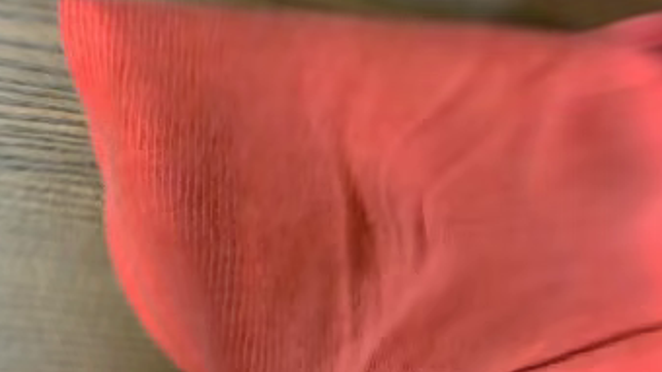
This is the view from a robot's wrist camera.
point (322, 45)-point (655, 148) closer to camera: point (322, 45)
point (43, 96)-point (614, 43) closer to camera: point (43, 96)
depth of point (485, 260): 5 inches
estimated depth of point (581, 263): 5 inches
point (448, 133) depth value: 5 inches
